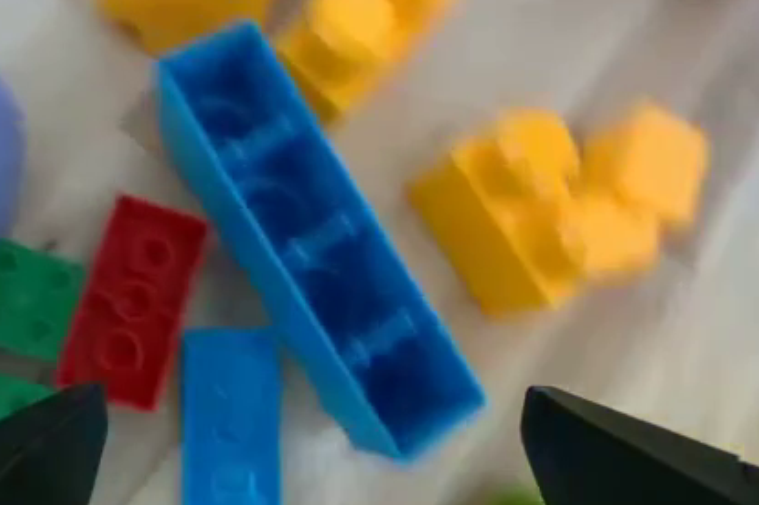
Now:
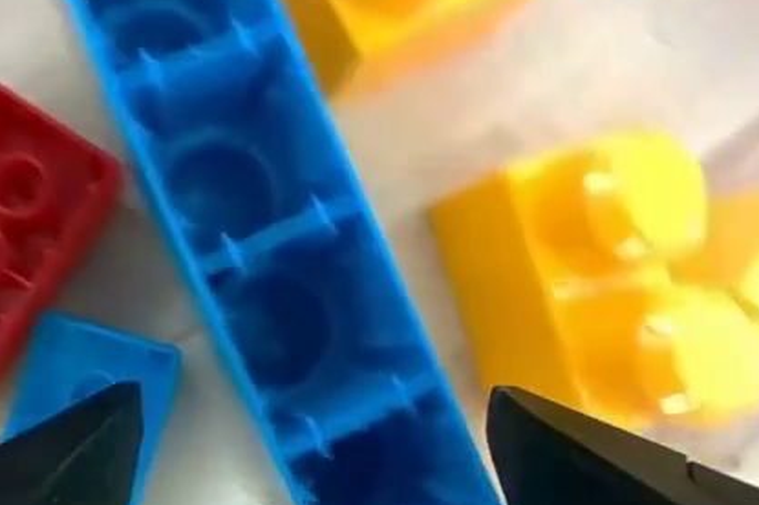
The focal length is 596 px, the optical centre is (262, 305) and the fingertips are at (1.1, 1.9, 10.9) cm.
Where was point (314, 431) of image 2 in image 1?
[361, 352]
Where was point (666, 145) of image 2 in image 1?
[539, 119]
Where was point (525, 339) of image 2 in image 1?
[492, 257]
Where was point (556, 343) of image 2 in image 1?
[512, 254]
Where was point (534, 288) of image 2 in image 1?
[491, 225]
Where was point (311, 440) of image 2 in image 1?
[359, 357]
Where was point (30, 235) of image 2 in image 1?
[169, 282]
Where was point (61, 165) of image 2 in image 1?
[176, 234]
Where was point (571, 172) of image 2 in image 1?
[492, 149]
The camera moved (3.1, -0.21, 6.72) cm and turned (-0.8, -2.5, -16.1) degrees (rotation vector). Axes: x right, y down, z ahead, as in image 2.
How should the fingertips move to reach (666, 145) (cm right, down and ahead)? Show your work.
In image 1: (539, 119)
Lens distortion: small
Without the rotation = (539, 119) rotated by (0.8, 2.5, 16.1) degrees = (616, 196)
Shift in y = 196 - 145 = 51 px
Pixels from centre = 196 - 305 = -109 px
Depth = (focal length * move down - pixels from centre * move ahead) / shift = (596 * (-0.21) - (-109) * 6.72) / 51 = (-125.16 - (-732.48)) / 51 = 607.32 / 51 = 11.9 cm
Right of the camera = (x - centre x) * depth / focal length = (666 - 262) * 11.9 / 596 = 8.1 cm
Down from the camera = (y - centre y) * depth / focal length = (145 - 305) * 11.9 / 596 = -3.2 cm
Offset = (right, down, depth) - fingertips = (8.1, -3.2, 11.9) - (1.1, 1.9, 10.9) = (7.0, -5.1, 1.0) cm
Between the fingers? no
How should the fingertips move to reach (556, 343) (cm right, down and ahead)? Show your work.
In image 1: (512, 254)
Lens distortion: small, but there's too little parallax to triangulate reliably
Estimated depth ≈ 12.9 cm
Right of the camera = (x - centre x) * depth / focal length = (556 - 262) * 12.9 / 596 = 6.4 cm
Down from the camera = (y - centre y) * depth / focal length = (343 - 305) * 12.9 / 596 = 0.8 cm
Offset = (right, down, depth) - fingertips = (6.4, 0.8, 12.9) - (1.1, 1.9, 10.9) = (5.3, -1.1, 2.0) cm
Between the fingers? no
